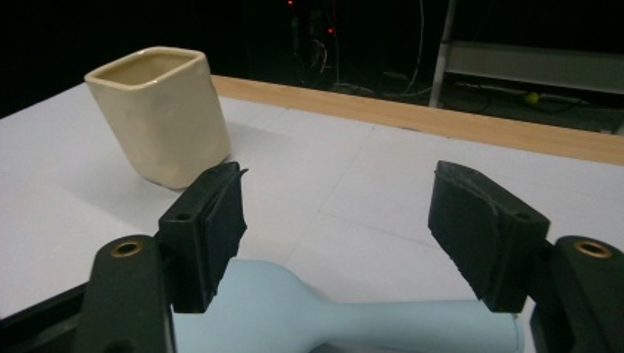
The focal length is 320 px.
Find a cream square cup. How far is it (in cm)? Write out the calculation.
Position in the image: (161, 113)
Endpoints: (117, 140), (215, 91)
Span in pixels = √((215 − 117)² + (140 − 91)²) = 110 px
True span ≈ 9.4 cm
Distance from the camera = focal length × true span ÷ span in pixels = 320 × 9.4 ÷ 110 = 27.3 cm
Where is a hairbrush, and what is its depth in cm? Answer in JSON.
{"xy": [346, 315], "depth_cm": 16.8}
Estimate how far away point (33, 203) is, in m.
0.307
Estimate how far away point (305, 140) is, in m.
0.352
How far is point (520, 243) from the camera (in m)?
0.069
